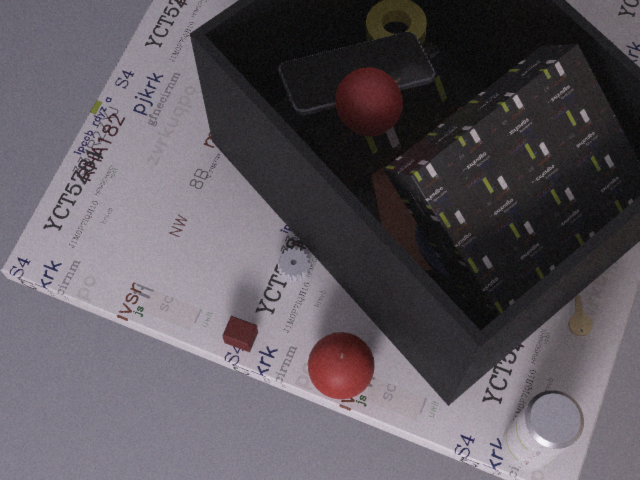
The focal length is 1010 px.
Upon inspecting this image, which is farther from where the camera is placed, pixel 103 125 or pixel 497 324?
pixel 103 125

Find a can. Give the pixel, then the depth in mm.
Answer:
(542, 430), 896 mm

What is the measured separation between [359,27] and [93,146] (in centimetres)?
33.6

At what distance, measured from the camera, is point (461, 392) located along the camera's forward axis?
1.02m

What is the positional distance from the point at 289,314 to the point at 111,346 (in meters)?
0.95

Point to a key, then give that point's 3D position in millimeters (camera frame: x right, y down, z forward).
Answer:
(580, 320), at (278, 86, 1071)

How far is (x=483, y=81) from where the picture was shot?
1.18 metres

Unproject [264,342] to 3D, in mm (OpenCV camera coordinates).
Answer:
(-59, 109, 1065)

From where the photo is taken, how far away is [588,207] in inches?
37.64

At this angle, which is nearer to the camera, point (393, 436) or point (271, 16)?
point (271, 16)

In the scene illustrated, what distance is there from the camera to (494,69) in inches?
44.77

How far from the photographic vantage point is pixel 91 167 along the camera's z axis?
1142 millimetres

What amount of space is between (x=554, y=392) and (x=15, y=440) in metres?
1.26

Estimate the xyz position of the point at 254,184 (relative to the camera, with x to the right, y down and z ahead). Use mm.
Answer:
(-73, -62, 1118)

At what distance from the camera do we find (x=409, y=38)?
1.07 metres

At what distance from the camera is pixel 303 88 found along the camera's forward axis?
1038mm

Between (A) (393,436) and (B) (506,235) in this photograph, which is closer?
(B) (506,235)

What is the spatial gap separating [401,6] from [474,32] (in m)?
0.09

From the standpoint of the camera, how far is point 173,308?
3.541ft
